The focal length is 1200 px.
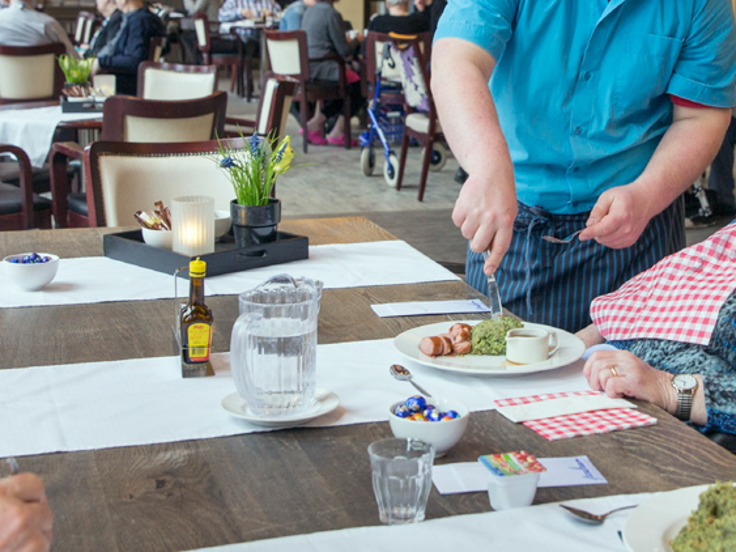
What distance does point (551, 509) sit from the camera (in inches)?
56.4

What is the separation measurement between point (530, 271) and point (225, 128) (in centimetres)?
290

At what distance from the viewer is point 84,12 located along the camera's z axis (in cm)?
1651

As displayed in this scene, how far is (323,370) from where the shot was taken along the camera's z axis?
1.97 meters

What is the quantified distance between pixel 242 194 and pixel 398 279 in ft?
1.40

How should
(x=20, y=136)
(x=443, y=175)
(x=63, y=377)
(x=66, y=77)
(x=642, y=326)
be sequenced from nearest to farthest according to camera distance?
(x=63, y=377)
(x=642, y=326)
(x=20, y=136)
(x=66, y=77)
(x=443, y=175)

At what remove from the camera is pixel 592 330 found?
2.59 metres

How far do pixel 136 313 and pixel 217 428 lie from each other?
0.68 m

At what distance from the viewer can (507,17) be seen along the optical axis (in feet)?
8.36

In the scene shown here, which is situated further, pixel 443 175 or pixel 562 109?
pixel 443 175

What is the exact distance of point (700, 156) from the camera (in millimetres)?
2525

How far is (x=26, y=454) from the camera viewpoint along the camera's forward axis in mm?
1600

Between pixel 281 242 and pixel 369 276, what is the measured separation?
25cm

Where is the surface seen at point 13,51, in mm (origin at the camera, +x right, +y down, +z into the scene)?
(-1964, -1243, 6625)

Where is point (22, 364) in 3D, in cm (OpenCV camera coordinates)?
(-57, 15, 199)

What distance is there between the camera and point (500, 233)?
2.06 metres

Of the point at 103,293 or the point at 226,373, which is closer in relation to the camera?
the point at 226,373

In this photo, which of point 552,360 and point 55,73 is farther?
point 55,73

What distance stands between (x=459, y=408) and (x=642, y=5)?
1.25 metres

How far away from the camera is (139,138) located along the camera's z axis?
183 inches

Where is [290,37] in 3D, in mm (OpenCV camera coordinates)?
(-624, -1931, 9651)

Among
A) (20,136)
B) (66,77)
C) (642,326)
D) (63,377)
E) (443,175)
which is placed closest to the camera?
(63,377)

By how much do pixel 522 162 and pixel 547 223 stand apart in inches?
5.8
